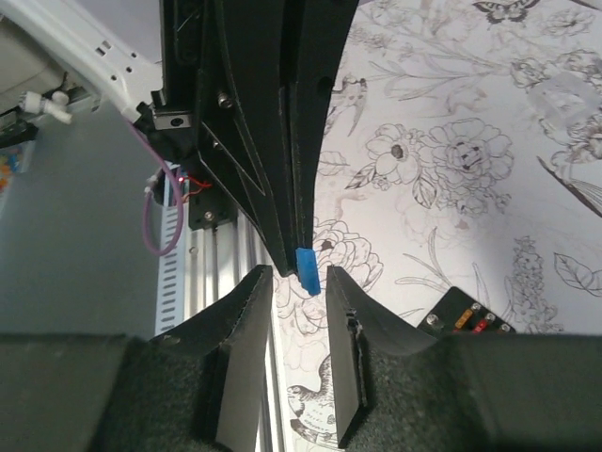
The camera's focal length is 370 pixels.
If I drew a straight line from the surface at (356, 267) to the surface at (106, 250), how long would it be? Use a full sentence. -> The real-world distance between the surface at (356, 267) and the surface at (106, 250) is approximately 37.7 centimetres.
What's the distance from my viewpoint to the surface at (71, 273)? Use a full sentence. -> The surface at (71, 273) has a depth from the camera of 55.3 centimetres.
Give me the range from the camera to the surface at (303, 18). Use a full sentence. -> From the lens, the surface at (303, 18) is about 12.8 centimetres away.
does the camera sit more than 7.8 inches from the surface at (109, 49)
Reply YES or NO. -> YES
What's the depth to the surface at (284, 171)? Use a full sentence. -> From the viewpoint of this photo, the surface at (284, 171) is 15.3 centimetres away.
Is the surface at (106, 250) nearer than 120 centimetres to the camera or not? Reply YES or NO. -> YES
